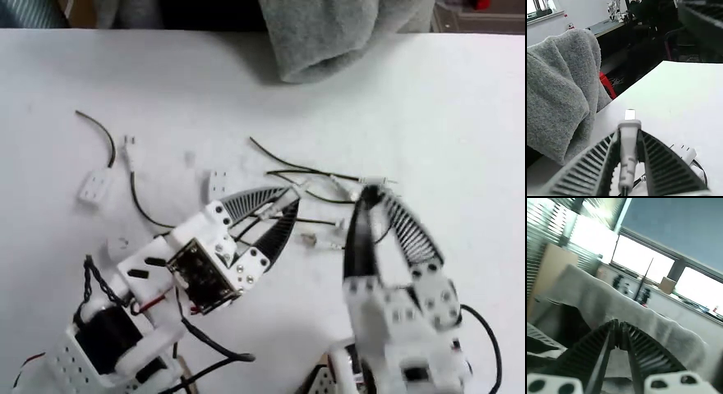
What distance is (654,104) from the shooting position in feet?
1.533

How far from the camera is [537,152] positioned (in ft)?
1.481

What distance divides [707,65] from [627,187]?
49.4 centimetres

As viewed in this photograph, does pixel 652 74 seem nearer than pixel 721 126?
No

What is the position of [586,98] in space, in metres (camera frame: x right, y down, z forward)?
(-0.080, 0.002, 0.437)

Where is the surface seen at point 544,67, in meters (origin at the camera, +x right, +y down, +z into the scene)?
(-0.140, -0.053, 0.363)

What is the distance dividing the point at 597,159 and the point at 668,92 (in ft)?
1.329

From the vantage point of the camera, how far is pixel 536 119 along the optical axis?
35.7 centimetres

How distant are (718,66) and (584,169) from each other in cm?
50.6

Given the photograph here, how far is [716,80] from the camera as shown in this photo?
47.7cm

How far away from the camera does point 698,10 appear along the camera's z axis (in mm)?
88

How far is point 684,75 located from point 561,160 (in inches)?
13.78

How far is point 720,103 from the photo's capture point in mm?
414

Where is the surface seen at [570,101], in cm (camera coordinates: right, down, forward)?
(-9.9, 0.6, 38.0)

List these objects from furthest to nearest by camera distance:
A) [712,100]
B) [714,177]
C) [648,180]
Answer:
[712,100] → [714,177] → [648,180]

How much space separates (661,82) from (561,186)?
46.7 cm

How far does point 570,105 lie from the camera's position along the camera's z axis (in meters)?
0.381

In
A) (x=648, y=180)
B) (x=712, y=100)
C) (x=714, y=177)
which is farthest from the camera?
(x=712, y=100)

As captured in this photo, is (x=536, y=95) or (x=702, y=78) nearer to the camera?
(x=536, y=95)

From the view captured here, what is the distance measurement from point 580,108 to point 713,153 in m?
0.245

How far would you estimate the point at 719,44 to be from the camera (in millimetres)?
81

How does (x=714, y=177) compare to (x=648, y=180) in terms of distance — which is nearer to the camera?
(x=648, y=180)

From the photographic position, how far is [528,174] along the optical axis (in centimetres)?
40.5
